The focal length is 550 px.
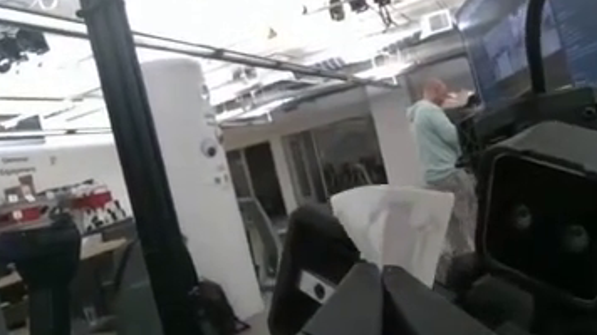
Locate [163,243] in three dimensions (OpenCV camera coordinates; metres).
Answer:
(-0.139, 0.079, 0.569)

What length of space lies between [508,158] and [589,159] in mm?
24

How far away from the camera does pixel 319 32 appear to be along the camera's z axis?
4.849 metres

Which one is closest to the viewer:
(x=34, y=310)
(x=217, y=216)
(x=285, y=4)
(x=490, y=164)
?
(x=490, y=164)

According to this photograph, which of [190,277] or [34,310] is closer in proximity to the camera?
[190,277]

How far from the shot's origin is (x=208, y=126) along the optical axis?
4.161m

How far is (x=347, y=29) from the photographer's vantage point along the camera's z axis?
4.837m

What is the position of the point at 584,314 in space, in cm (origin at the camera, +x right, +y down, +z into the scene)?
(9.0, 4.6, 16.4)

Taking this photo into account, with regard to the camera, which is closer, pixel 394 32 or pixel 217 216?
pixel 217 216

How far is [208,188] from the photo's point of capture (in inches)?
159.66

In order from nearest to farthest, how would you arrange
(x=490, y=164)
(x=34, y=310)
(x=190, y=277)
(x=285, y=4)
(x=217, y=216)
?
1. (x=490, y=164)
2. (x=190, y=277)
3. (x=34, y=310)
4. (x=217, y=216)
5. (x=285, y=4)

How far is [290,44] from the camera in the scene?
15.947 ft

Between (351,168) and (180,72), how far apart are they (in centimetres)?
168.6

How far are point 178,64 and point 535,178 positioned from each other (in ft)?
13.763

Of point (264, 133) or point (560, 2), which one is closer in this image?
point (560, 2)

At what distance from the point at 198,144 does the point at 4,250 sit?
3469 millimetres

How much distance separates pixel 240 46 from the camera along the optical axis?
473.6cm

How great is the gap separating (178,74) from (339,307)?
4.235 m

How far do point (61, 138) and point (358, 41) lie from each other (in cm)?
276.0

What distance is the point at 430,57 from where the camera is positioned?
4.805 metres

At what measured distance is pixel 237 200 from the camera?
413.3cm

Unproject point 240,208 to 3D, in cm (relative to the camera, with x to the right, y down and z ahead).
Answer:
(-42.9, 31.2, 411.9)

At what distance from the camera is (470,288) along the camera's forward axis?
0.594 feet
